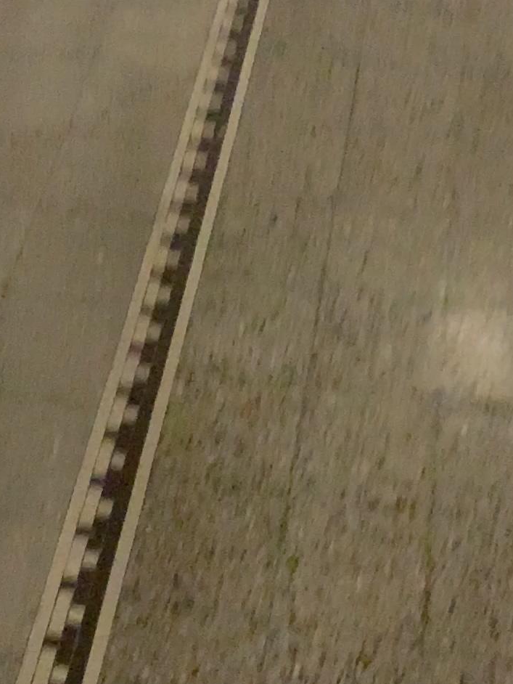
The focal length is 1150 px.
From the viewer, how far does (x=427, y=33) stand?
7.59ft

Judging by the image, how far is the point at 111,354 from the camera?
1.77m

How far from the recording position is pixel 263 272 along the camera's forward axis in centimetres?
189

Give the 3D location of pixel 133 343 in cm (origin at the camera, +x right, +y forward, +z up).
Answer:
(-19, 178, 0)

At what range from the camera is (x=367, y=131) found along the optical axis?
6.95ft

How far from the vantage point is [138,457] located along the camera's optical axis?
1.65m

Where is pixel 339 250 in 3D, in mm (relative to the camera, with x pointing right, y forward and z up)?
(139, 1920, 151)

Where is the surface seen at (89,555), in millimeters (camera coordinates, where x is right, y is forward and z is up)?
(-225, 1546, -288)

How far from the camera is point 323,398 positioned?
1721 mm

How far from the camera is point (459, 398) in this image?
1.73 m

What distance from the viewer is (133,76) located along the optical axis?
7.23ft

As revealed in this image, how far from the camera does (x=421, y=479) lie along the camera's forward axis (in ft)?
5.35
